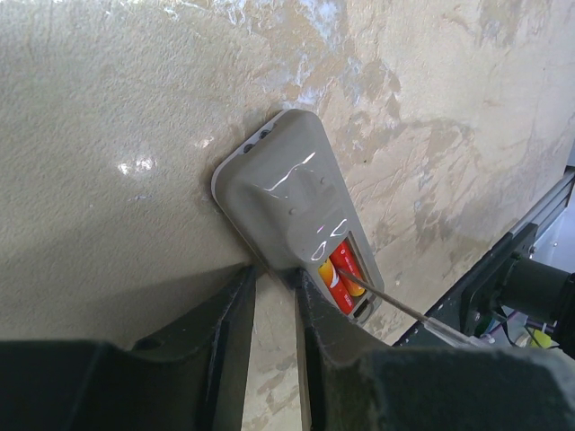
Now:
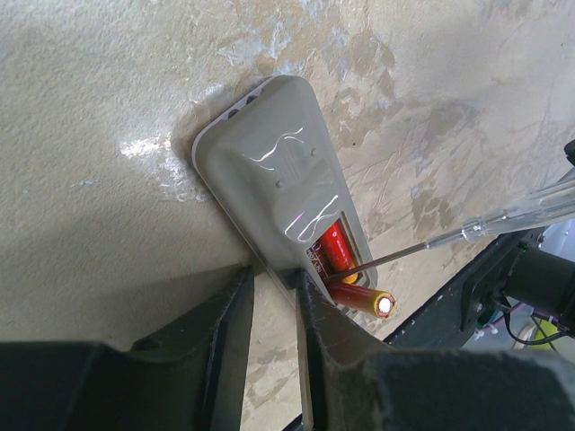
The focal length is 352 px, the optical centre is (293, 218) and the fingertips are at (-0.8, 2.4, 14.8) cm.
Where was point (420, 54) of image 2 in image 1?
[421, 79]
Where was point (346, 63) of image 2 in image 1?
[359, 89]
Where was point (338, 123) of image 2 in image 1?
[351, 142]
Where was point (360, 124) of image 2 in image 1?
[370, 143]
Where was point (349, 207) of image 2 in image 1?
[356, 227]
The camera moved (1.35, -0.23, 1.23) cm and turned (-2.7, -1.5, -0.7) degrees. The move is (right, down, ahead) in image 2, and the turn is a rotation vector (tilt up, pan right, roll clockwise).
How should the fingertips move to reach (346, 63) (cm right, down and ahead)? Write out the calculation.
In image 1: (359, 89)
Lens distortion: small
Without the rotation = (359, 89) rotated by (2.7, 1.5, 0.7) degrees = (372, 70)
Parallax in x = 372 − 346 = 26 px
Pixels from centre = 372 − 293 = 79 px
Depth = (focal length × move right − pixels from centre × move ahead) ÷ parallax = (352 × 1.35 − 79 × 1.23) ÷ 26 = (475.2 − 97.17) ÷ 26 = 378.03 ÷ 26 = 14.5 cm
Right of the camera = (x − centre x) × depth ÷ focal length = (346 − 293) × 14.5 ÷ 352 = 2.2 cm
Down from the camera = (y − centre y) × depth ÷ focal length = (63 − 218) × 14.5 ÷ 352 = -6.4 cm
Offset = (right, down, depth) − fingertips = (2.2, -6.4, 14.5) − (-0.8, 2.4, 14.8) = (3.0, -8.8, -0.3) cm
Between the fingers? no
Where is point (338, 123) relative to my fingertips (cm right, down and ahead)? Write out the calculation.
In image 1: (351, 142)
Lens distortion: small
Without the rotation = (351, 142) rotated by (2.7, 1.5, 0.7) degrees = (362, 125)
Parallax in x = 362 − 338 = 24 px
Pixels from centre = 362 − 293 = 69 px
Depth = (focal length × move right − pixels from centre × move ahead) ÷ parallax = (352 × 1.35 − 69 × 1.23) ÷ 24 = (475.2 − 84.87) ÷ 24 = 390.33 ÷ 24 = 16.3 cm
Right of the camera = (x − centre x) × depth ÷ focal length = (338 − 293) × 16.3 ÷ 352 = 2.1 cm
Down from the camera = (y − centre y) × depth ÷ focal length = (123 − 218) × 16.3 ÷ 352 = -4.4 cm
Offset = (right, down, depth) − fingertips = (2.1, -4.4, 16.3) − (-0.8, 2.4, 14.8) = (2.9, -6.8, 1.5) cm
Between the fingers? no
